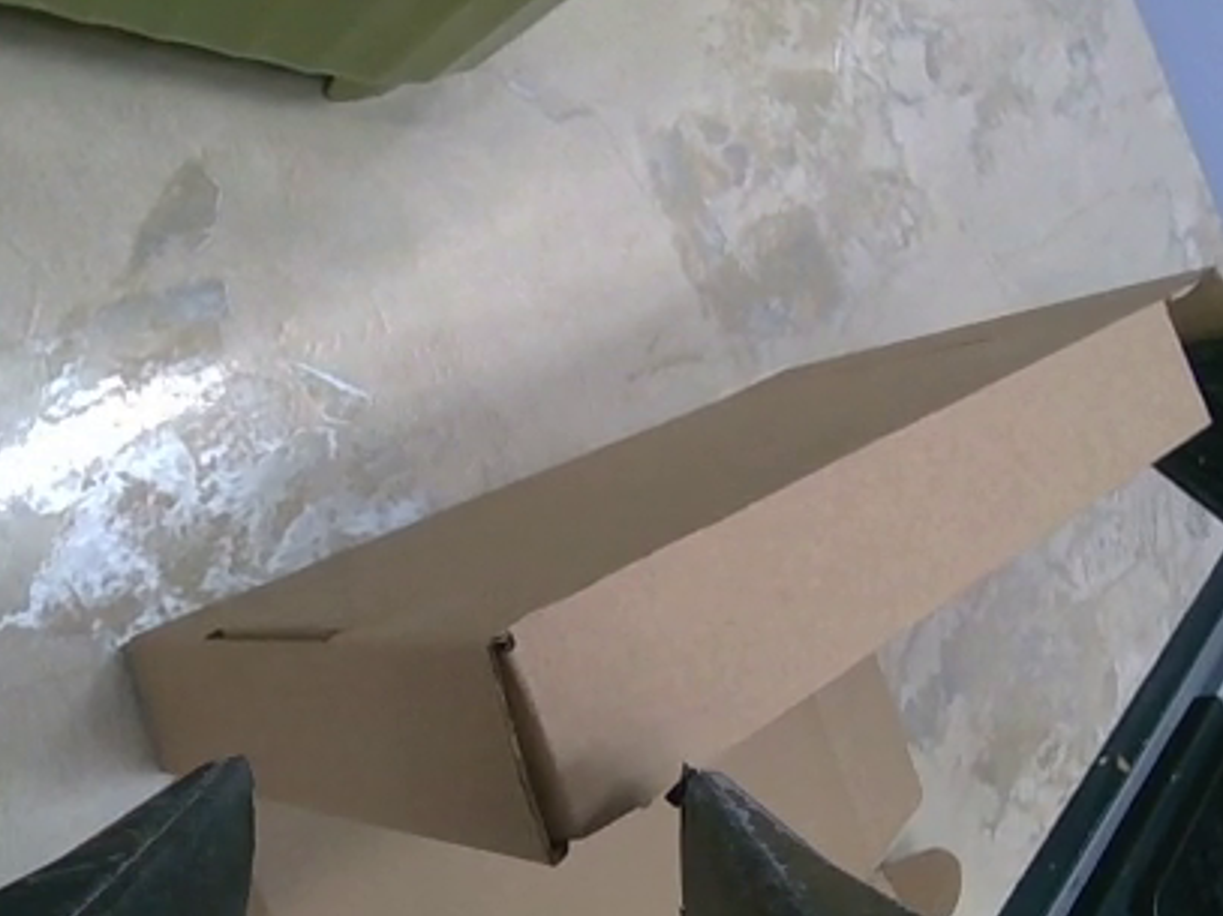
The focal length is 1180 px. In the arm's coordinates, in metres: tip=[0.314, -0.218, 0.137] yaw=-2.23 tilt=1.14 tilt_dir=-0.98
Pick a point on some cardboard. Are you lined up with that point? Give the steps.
Cardboard: pixel (497, 677)
Spot straight below the gripper: (155, 805)
Error right in the picture ≈ 0.001 m
Error up in the picture ≈ 0.013 m
Picture right, in the arm's axes = (cos(yaw), sin(yaw)) = (cos(-2.23), sin(-2.23)) = (-0.612, -0.790)
Picture up, in the arm's axes = (-sin(yaw), cos(yaw)) = (0.790, -0.612)
Move = error right * picture right + error up * picture up = 0.001 * (-0.612, -0.790) + 0.013 * (0.790, -0.612) = (0.010, -0.009) m
Target = tip + move = (0.314, -0.218) + (0.010, -0.009) = (0.324, -0.227) m
Length of the move = sqrt(0.010^2 + (-0.009)^2) = 0.013 m
Lined up (within 0.02 m)? 0.013 < 0.02, so yes
